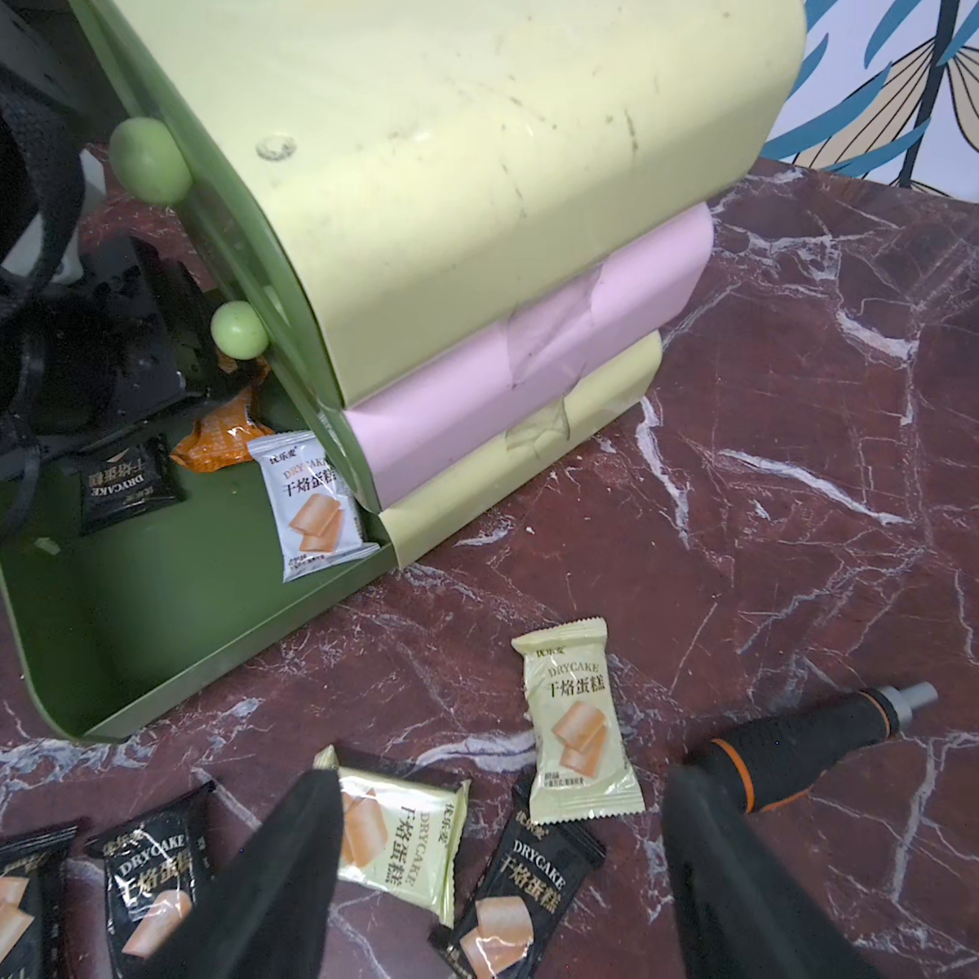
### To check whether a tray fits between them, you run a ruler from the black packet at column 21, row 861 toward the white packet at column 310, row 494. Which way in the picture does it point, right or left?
right

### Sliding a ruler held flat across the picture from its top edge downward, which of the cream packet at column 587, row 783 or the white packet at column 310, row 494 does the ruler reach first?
the white packet

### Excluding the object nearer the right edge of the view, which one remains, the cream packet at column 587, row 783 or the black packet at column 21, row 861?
the black packet

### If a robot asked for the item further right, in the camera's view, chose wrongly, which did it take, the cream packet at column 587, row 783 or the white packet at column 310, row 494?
the white packet

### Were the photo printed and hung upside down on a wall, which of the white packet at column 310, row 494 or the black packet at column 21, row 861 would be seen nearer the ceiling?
the black packet

